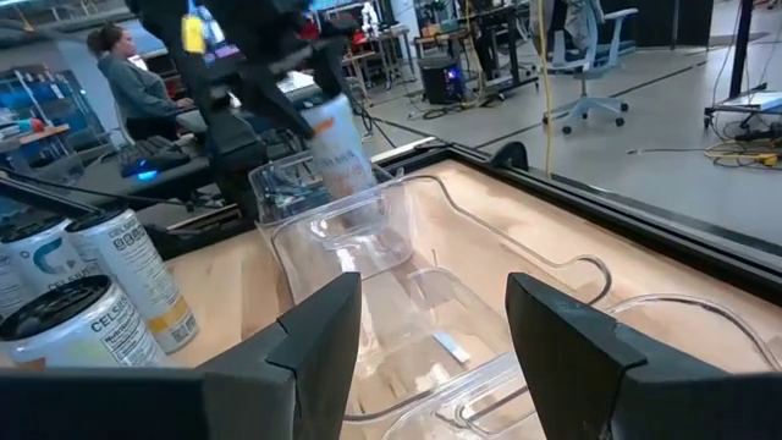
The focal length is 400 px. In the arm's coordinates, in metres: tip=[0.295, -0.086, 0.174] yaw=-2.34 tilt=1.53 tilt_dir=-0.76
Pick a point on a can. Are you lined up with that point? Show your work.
Can: pixel (106, 234)
Where the gripper would land, going straight down: below the picture
Gap right in the picture ≈ -0.286 m
Gap up in the picture ≈ 0.231 m
Picture right, in the arm's axes = (cos(yaw), sin(yaw)) = (cos(-2.34), sin(-2.34)) = (-0.696, -0.718)
Picture up, in the arm's axes = (-sin(yaw), cos(yaw)) = (0.718, -0.696)
Move = gap right · picture right + gap up · picture up = -0.286 · (-0.696, -0.718) + 0.231 · (0.718, -0.696) = (0.365, 0.045) m
New position = tip + move = (0.295, -0.086) + (0.365, 0.045) = (0.660, -0.041) m
Length of the move = √(0.365² + 0.045²) = 0.368 m
Lined up (within 0.02 m)? 0.368 ≥ 0.02, so no
